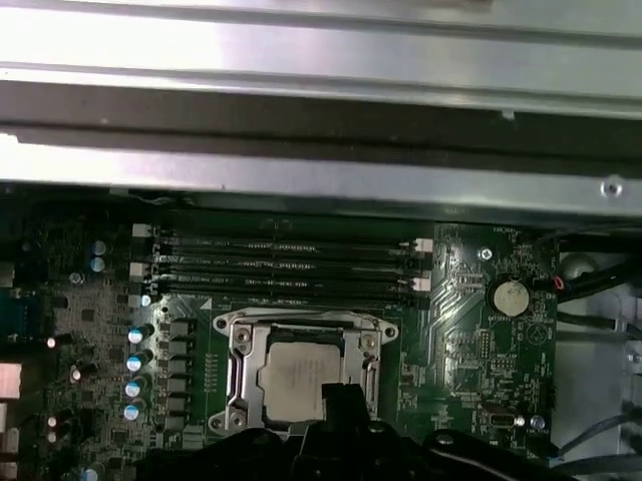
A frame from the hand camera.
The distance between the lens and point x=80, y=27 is 24 centimetres.
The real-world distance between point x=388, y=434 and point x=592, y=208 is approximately 8 centimetres.
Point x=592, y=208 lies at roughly 7 centimetres from the camera.
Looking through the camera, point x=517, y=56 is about 25 centimetres away.
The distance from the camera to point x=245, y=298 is 22 centimetres.
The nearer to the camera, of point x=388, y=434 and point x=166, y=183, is point x=166, y=183.
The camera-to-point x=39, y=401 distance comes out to 21 centimetres.
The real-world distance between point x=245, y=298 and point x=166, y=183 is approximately 15 centimetres.
